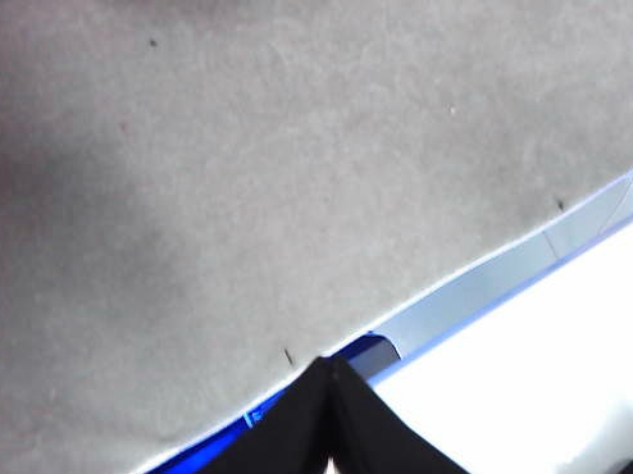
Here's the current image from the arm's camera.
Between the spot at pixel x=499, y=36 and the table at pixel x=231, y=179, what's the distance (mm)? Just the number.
224

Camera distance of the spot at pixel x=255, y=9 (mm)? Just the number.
336

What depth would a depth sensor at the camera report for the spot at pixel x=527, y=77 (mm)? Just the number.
407

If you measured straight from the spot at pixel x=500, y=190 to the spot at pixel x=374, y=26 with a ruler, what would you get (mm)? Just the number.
130

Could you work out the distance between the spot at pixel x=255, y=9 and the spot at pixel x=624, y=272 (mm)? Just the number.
298

